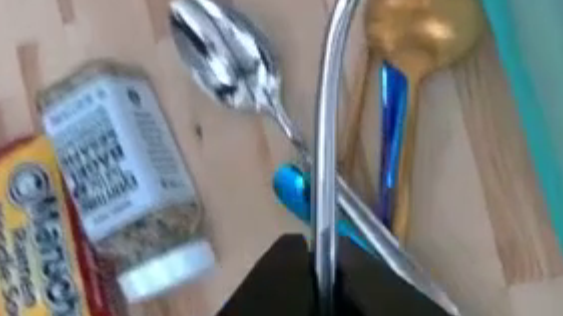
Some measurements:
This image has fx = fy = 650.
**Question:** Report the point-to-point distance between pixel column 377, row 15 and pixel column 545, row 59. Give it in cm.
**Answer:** About 6.9 centimeters.

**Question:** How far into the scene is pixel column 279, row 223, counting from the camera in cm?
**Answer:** About 30.7 centimeters.

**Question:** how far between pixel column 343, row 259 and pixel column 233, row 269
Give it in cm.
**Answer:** About 22.7 centimeters.

